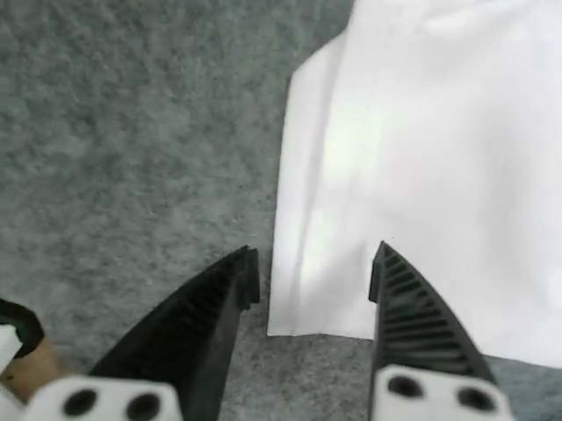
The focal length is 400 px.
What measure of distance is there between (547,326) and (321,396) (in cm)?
9.3

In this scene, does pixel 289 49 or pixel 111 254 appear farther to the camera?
pixel 111 254

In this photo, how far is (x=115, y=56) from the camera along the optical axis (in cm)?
10.4

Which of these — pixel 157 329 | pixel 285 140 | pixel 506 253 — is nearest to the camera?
pixel 157 329

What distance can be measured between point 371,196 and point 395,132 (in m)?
0.021

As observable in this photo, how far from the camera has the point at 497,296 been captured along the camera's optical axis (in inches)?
5.79

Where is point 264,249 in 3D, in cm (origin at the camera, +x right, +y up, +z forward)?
(-0.4, -1.4, 13.1)

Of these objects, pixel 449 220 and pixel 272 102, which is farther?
pixel 449 220

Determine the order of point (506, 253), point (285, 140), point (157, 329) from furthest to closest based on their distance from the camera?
1. point (506, 253)
2. point (285, 140)
3. point (157, 329)

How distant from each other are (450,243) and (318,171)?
0.054 meters

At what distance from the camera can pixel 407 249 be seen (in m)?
0.136

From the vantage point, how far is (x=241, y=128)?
0.114 m

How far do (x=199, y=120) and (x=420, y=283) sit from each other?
74mm

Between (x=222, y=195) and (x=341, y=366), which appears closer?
(x=222, y=195)

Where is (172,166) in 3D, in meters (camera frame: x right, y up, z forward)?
(-0.030, 0.012, 0.117)

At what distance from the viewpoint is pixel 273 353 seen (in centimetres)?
15.1

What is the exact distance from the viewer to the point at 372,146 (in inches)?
4.72

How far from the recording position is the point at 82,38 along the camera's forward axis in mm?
101

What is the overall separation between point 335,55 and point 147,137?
5.7 cm

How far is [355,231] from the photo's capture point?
13.1cm

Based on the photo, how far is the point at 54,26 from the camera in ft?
0.327

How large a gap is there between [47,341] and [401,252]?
4.98 inches

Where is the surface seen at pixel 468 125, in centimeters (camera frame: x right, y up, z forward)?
(5.7, 2.4, 11.9)
